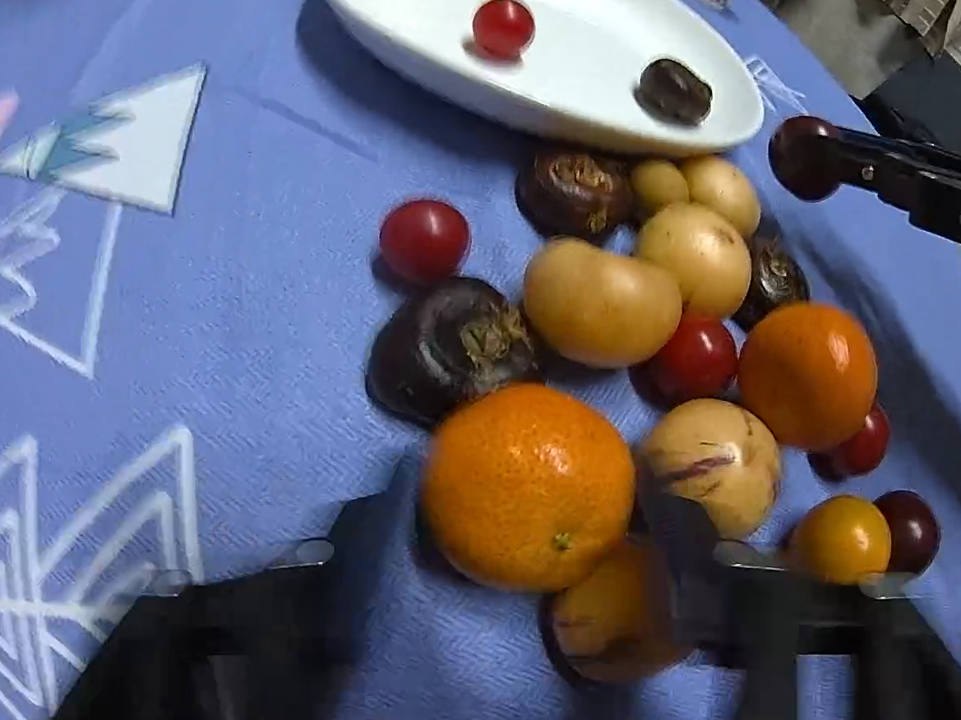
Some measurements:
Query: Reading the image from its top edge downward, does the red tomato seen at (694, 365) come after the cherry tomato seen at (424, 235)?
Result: yes
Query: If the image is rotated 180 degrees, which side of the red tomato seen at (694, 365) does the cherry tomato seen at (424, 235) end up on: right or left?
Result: right
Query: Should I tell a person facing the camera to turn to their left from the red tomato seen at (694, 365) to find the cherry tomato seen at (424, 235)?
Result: no
